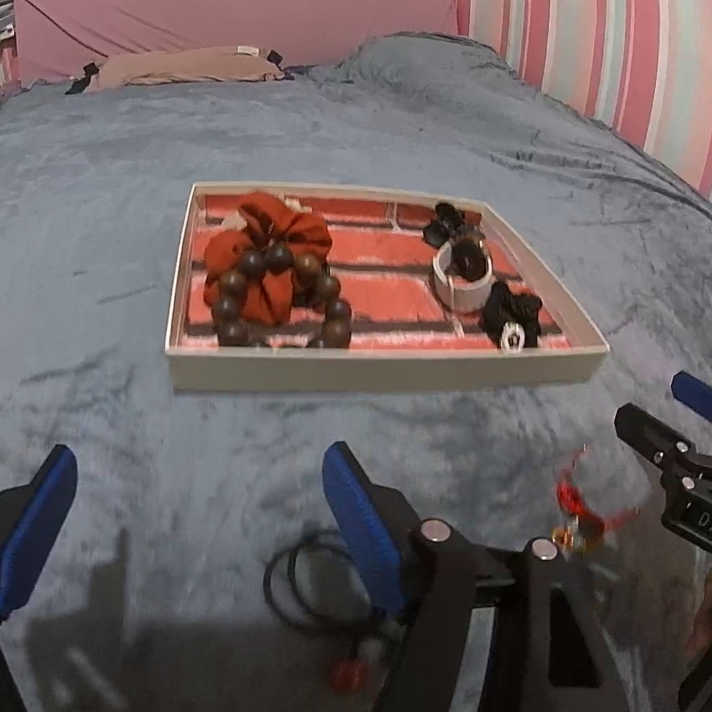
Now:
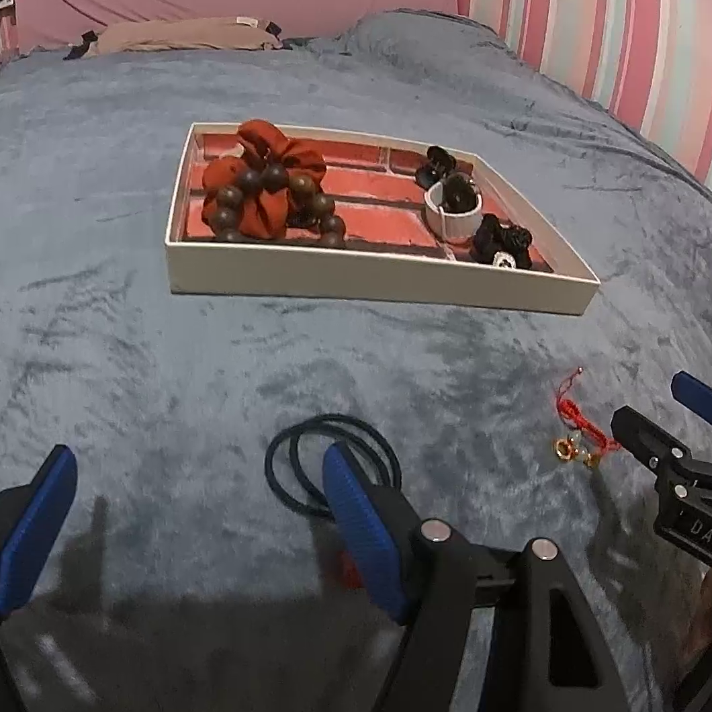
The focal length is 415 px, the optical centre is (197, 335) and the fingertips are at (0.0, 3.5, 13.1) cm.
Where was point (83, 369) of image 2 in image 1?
[87, 480]
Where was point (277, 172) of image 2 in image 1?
[280, 253]
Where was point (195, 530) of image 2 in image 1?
[195, 648]
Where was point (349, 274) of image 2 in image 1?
[353, 371]
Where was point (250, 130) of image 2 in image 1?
[253, 204]
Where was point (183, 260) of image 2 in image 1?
[185, 366]
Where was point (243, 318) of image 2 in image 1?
[245, 423]
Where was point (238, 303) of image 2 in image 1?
[241, 404]
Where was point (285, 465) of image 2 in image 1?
[283, 583]
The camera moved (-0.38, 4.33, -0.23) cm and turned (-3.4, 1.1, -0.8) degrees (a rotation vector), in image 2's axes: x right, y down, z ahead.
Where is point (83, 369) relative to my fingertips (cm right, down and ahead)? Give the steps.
Same point in image 1: (87, 480)
Lens distortion: too large to triangulate
Estimated depth ~ 19.8 cm
Right of the camera ~ -5.6 cm
Down from the camera ~ 1.6 cm
Offset = (right, down, depth) - fingertips = (-5.6, 1.6, 19.8) - (0.0, 3.5, 13.1) = (-5.6, -1.9, 6.7) cm
Between the fingers? no
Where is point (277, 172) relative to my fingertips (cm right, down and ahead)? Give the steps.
Same point in image 1: (280, 253)
Lens distortion: too large to triangulate
Estimated depth ~ 26.7 cm
Right of the camera ~ 5.5 cm
Down from the camera ~ -11.3 cm
Offset = (right, down, depth) - fingertips = (5.5, -11.3, 26.7) - (0.0, 3.5, 13.1) = (5.5, -14.8, 13.6) cm
Between the fingers? no
